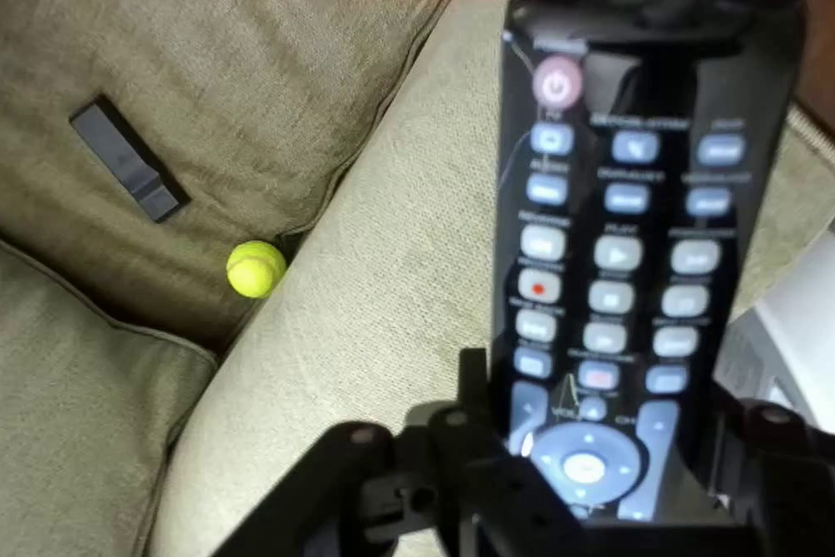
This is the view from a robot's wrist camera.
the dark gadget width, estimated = 1.9 inches
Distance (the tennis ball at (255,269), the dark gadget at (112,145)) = 7.5 inches
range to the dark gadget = 25.2 inches
